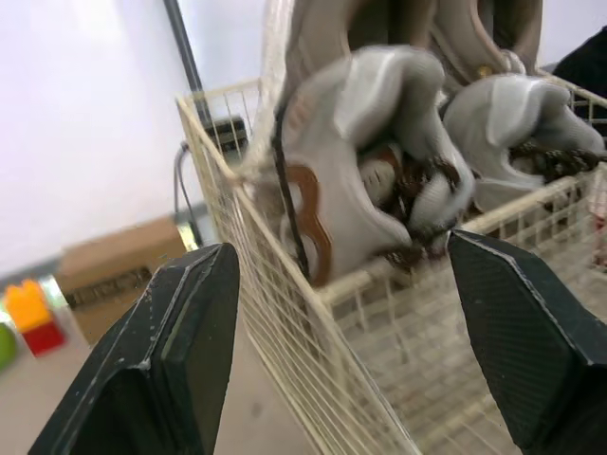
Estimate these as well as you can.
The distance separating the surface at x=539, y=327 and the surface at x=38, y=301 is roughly 46.1 cm.
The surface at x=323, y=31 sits 19.1 cm from the camera.
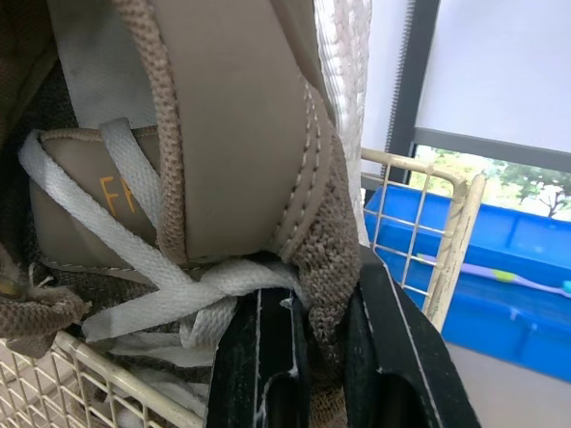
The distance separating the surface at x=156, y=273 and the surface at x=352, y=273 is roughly 4.2 cm.
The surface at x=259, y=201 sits 6.3 cm from the camera.
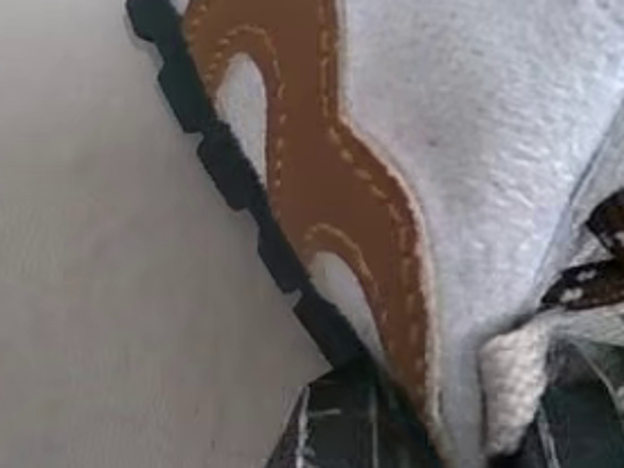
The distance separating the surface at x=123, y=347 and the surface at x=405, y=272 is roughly 5.2 cm.
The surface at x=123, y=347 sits 11.3 cm from the camera.
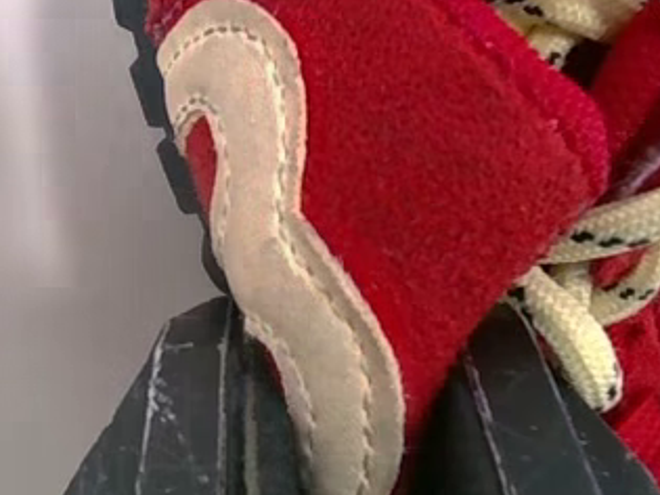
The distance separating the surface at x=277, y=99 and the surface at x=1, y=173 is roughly 6.1 cm.
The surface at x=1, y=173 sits 11.5 cm from the camera.
